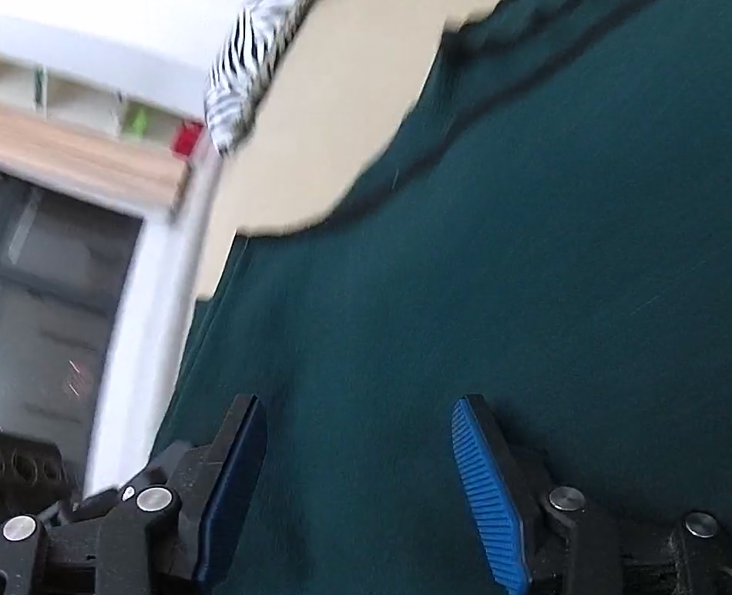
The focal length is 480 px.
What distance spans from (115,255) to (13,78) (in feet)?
4.255

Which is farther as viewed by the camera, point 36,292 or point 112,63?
point 36,292

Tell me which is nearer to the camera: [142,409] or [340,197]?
[340,197]

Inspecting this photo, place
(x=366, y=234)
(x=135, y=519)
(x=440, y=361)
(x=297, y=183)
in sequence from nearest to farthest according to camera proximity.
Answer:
1. (x=135, y=519)
2. (x=440, y=361)
3. (x=366, y=234)
4. (x=297, y=183)

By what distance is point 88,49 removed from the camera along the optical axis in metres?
1.730

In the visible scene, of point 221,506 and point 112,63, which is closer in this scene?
point 221,506

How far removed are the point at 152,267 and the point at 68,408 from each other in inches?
38.50

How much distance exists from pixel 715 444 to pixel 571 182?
84 mm

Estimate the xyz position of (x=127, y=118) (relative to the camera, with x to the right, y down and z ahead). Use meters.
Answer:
(-1.351, -1.015, 2.334)

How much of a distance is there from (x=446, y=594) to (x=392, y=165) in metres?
0.181

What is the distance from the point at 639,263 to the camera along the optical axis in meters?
0.104

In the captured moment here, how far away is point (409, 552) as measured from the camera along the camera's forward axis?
5.30 inches

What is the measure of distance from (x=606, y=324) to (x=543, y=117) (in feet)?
0.249

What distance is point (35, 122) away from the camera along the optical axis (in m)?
2.159

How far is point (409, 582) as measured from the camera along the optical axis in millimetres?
128

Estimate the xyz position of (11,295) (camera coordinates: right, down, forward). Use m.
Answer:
(-2.055, -0.005, 2.221)

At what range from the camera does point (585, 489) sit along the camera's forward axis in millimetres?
95

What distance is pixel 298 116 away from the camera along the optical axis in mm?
431

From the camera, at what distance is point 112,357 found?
94.81 inches

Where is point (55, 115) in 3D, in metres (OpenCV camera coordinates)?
(-1.836, -1.073, 2.247)

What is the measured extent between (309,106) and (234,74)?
336 mm

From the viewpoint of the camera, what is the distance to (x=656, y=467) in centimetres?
8.4

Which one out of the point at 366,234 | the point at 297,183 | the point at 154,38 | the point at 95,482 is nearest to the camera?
the point at 366,234
